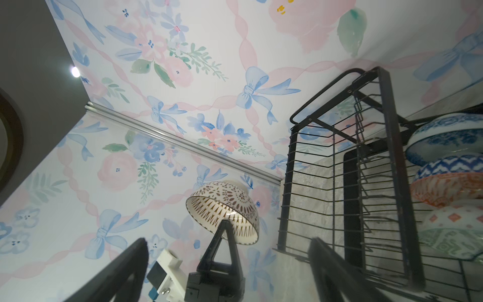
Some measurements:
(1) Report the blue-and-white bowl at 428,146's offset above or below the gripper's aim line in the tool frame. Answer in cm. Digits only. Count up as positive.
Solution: -4.2
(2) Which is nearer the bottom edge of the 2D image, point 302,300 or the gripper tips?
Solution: point 302,300
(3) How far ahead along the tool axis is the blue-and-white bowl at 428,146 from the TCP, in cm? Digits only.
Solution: 21.2
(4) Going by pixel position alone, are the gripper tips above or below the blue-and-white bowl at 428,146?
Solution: below
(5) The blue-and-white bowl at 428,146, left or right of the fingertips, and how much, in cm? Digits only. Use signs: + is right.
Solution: 36.6
